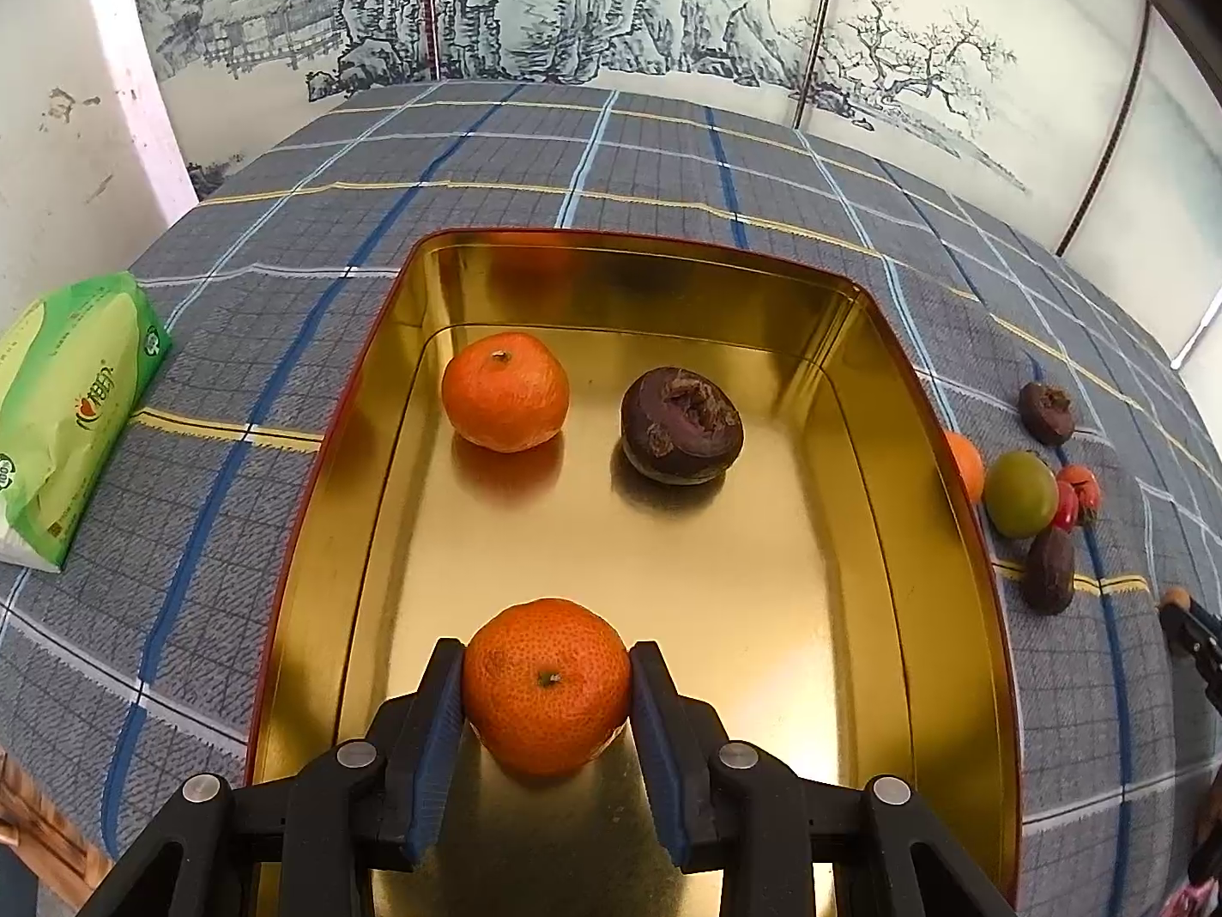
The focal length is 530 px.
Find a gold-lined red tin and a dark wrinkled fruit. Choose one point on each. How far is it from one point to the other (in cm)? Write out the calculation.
Gold-lined red tin: at (964, 623), depth ~ 11.3 cm
Dark wrinkled fruit: at (682, 426), depth ~ 15.9 cm
Difference in the image plane ~ 9.7 cm
Depth difference = 15.9 - 11.3 = 4.6 cm
Total distance = sqrt(difference in the image plane**2 + depth difference**2) = sqrt(9.7**2 + 4.6**2) = 10.7 cm
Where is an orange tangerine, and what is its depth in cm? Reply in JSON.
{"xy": [547, 692], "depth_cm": 10.3}
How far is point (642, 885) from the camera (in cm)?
11.5
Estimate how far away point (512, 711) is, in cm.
10.2
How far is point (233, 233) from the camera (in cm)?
27.6
